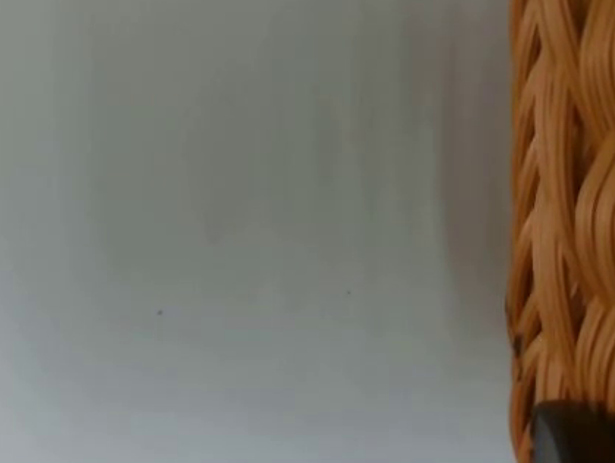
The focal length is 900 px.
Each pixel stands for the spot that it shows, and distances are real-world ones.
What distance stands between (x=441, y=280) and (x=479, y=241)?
0.047 ft

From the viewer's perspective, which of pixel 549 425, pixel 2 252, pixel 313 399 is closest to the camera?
pixel 549 425

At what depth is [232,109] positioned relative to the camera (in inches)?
7.77

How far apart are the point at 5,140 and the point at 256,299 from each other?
0.215ft

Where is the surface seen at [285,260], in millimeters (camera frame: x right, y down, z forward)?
(-5, 7, 208)

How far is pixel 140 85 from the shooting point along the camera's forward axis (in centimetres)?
18.8

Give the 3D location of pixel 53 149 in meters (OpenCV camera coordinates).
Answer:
(-0.052, -0.017, 0.182)

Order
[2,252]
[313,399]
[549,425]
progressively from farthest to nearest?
[313,399], [2,252], [549,425]

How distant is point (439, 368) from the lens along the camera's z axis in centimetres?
23.1

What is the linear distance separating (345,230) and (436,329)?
0.038 m

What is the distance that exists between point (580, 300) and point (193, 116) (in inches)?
3.77

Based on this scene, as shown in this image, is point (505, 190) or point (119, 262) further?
point (505, 190)

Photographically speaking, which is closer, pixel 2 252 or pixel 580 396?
pixel 580 396

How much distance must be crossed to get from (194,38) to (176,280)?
0.052m

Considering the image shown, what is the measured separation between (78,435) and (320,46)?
0.331ft

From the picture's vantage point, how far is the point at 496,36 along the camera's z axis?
225 mm

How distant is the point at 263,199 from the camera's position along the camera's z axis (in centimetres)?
20.3

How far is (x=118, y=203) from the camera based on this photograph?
0.189 metres

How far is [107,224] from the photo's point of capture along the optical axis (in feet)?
0.619

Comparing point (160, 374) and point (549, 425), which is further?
point (160, 374)

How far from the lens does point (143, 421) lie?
7.80 inches

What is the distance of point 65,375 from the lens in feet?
0.620

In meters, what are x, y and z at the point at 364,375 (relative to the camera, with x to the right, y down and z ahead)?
(0.014, 0.035, 0.222)
